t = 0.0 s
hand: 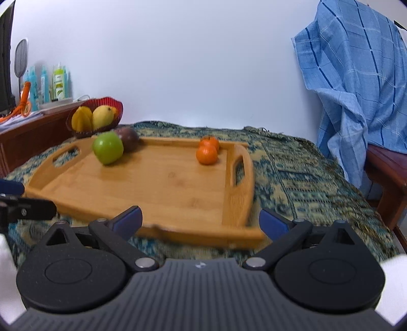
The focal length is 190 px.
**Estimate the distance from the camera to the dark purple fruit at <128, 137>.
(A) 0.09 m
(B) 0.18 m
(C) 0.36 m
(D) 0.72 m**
C

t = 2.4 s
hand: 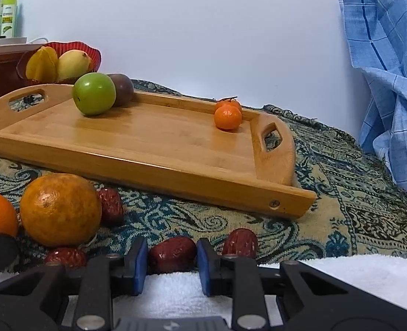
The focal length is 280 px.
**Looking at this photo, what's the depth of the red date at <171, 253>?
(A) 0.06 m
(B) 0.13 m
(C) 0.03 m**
B

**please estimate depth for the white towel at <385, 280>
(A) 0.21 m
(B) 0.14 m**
B

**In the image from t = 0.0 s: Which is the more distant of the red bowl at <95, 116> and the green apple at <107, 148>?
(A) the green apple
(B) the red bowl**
B

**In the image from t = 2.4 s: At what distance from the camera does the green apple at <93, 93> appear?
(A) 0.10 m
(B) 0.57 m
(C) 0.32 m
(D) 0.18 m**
C

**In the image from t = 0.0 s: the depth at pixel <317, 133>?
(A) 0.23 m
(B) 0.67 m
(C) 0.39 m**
B

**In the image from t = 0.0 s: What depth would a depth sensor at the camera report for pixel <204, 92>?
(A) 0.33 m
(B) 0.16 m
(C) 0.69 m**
C

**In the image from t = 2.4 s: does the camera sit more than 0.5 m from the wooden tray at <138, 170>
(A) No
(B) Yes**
A

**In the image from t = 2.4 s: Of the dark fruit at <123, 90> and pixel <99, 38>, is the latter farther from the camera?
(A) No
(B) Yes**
B

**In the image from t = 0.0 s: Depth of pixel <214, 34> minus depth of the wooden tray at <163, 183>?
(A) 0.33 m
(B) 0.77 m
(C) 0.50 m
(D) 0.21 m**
A

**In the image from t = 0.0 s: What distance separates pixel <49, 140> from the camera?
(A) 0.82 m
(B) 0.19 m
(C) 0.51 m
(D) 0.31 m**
C

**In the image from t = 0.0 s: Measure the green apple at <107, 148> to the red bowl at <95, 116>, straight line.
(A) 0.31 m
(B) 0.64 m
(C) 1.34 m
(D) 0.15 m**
A

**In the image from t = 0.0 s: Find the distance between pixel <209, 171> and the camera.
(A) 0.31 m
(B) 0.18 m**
A

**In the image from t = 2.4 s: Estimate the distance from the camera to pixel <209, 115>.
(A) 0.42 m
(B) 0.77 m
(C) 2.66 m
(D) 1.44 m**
A

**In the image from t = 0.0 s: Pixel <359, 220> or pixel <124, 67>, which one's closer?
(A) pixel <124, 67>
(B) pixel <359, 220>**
B

